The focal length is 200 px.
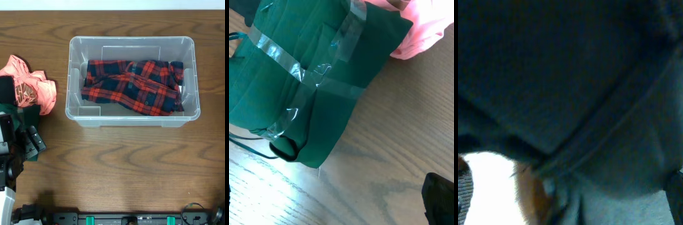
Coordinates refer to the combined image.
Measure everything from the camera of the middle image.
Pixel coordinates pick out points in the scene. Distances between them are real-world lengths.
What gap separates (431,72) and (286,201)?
0.224 metres

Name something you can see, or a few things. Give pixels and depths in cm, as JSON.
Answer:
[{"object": "pink garment", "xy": [427, 25], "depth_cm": 22.5}]

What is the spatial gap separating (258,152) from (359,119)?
119 millimetres

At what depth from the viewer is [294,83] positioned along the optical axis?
0.564ft

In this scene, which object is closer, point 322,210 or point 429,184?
point 429,184

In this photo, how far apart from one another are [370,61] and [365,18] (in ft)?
0.122

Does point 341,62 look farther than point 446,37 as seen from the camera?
No

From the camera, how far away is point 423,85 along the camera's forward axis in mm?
248

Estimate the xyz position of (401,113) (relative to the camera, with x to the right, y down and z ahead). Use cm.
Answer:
(6.8, 0.2, 24.3)

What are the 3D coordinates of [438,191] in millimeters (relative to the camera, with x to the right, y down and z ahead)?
(37, 30, 81)

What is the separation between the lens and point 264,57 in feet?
0.547

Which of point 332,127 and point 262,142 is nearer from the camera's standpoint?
point 332,127

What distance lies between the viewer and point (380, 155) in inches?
9.36

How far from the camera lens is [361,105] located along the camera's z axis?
236 millimetres

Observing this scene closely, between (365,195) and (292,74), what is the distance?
0.158 metres

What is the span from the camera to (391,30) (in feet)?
0.629

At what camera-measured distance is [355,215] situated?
0.232 metres

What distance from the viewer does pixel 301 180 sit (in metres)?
0.224
